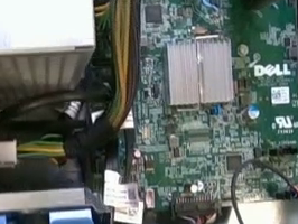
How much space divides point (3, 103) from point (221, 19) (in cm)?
17.0

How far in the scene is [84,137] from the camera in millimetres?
235

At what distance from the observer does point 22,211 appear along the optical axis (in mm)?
163

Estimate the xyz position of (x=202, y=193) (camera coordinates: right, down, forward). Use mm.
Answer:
(37, 58, 320)

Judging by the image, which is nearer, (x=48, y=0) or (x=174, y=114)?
(x=48, y=0)

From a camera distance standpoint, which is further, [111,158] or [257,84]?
[257,84]

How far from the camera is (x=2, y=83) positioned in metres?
0.209

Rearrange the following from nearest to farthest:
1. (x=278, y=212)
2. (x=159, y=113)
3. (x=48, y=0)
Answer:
(x=48, y=0) → (x=159, y=113) → (x=278, y=212)

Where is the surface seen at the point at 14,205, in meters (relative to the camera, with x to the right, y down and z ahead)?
(-0.050, 0.035, 0.158)

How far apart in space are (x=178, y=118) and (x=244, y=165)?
5.5cm

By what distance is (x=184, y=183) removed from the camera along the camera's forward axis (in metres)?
0.317

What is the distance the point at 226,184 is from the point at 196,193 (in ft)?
0.075

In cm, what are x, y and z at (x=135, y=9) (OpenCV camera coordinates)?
(-0.7, -5.1, 23.3)

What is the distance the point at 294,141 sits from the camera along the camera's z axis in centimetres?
33.9

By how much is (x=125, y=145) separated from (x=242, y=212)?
123mm

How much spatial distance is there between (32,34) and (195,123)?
0.607 feet

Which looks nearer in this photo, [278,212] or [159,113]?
[159,113]

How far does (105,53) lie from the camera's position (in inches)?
12.14

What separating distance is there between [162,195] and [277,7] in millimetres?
155

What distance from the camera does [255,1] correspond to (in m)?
0.300

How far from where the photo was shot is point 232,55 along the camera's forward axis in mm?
332

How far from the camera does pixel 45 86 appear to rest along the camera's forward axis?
229 mm

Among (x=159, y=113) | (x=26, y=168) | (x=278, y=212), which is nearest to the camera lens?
(x=26, y=168)
